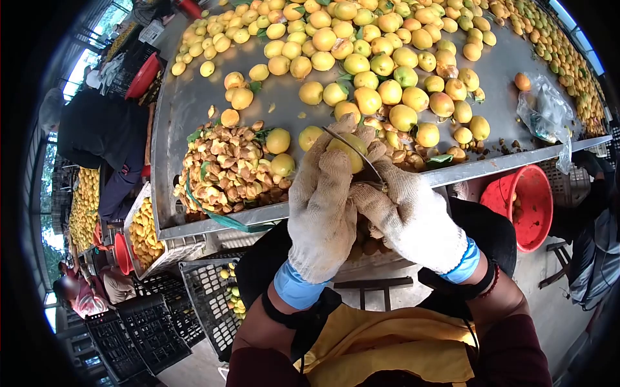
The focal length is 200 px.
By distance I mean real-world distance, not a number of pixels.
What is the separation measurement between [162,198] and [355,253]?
24.44 inches

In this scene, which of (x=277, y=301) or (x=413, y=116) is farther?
(x=413, y=116)

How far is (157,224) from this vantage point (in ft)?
1.284

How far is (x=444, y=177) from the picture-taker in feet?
0.893

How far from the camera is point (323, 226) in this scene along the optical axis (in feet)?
0.549

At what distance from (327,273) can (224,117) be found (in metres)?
0.400

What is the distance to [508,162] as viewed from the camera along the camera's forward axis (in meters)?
0.251

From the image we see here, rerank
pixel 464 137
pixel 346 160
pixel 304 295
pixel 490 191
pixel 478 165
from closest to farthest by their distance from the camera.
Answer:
1. pixel 346 160
2. pixel 304 295
3. pixel 478 165
4. pixel 464 137
5. pixel 490 191

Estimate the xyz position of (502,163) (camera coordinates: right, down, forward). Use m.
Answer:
(0.319, -0.064, 0.255)

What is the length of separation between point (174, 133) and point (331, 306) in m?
0.634

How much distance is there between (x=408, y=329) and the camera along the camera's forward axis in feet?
0.891

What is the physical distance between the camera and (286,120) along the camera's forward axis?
40.5cm

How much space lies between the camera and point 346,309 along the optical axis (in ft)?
1.261

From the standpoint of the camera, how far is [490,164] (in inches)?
10.20

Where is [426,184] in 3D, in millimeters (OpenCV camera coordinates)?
(97, -13, 179)

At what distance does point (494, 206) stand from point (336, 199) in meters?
0.723

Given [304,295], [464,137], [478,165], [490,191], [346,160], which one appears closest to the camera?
[346,160]

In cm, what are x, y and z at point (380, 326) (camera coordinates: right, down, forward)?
(9.8, 23.8, 30.3)

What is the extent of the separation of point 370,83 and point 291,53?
0.199m

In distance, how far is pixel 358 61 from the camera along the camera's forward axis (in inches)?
12.61

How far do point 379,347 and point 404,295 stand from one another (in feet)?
1.735

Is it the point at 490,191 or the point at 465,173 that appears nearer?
the point at 465,173

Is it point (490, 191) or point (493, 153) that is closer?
point (493, 153)
